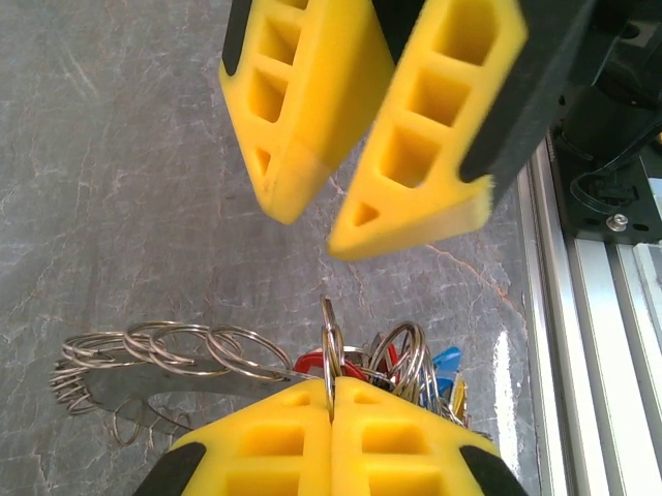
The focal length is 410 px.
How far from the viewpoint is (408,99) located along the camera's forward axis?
77 mm

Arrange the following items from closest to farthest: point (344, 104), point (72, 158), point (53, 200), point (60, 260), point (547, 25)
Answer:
point (547, 25) < point (344, 104) < point (60, 260) < point (53, 200) < point (72, 158)

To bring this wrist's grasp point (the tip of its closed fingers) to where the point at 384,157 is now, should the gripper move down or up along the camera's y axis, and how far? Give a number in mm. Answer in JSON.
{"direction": "up", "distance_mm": 53}

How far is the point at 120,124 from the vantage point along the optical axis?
385 mm

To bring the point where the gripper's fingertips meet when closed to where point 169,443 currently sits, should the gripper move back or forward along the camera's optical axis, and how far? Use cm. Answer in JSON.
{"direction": "forward", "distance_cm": 14.0}

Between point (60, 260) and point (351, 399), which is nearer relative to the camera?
point (351, 399)

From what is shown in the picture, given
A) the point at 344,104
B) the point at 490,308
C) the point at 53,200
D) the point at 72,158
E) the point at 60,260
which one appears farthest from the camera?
the point at 72,158

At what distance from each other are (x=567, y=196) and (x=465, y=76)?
29.4cm

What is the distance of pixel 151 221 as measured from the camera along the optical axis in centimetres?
32.1

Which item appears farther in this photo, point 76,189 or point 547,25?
point 76,189

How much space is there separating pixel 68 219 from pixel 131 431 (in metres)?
0.182

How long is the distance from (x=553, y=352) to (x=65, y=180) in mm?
402

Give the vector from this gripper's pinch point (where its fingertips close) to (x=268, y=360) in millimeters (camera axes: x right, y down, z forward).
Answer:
(-38, 36, 166)

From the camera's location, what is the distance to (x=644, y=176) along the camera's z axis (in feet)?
1.068

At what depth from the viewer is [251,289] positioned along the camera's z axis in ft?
0.943

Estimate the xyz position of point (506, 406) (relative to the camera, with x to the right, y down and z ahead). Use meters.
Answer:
(0.108, 0.094, 0.241)

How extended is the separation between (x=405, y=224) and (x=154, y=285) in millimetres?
253

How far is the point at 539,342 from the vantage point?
0.866 feet

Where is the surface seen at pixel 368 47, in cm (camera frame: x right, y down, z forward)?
(1.1, -5.1, 10.2)

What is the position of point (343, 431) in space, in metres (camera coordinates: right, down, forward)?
(0.003, 0.031, 0.068)

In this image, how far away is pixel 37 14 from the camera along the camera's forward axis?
1.636ft

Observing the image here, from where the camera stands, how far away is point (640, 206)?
310mm

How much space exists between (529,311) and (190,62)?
16.16 inches

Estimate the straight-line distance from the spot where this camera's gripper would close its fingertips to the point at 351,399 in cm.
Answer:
1.4

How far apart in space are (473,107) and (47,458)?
284mm

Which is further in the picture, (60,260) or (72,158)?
(72,158)

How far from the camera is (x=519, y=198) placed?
0.327 meters
